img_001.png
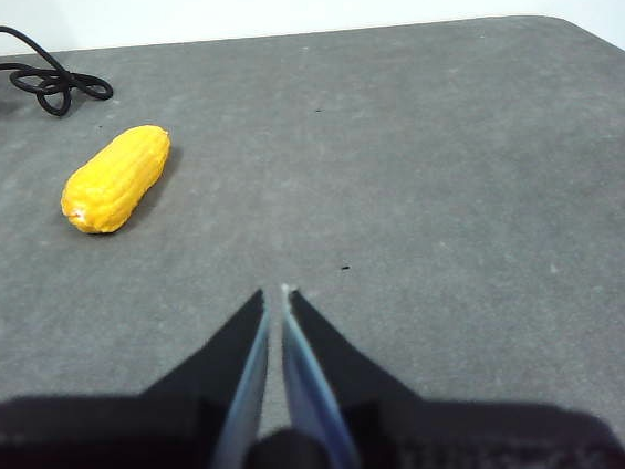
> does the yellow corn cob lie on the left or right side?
Left.
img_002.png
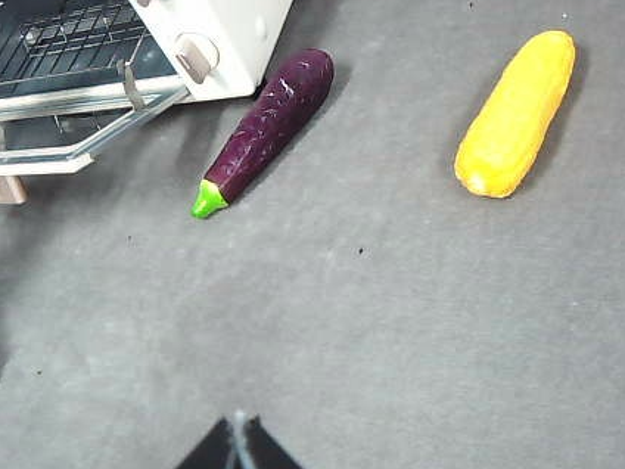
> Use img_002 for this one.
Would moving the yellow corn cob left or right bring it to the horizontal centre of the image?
Left.
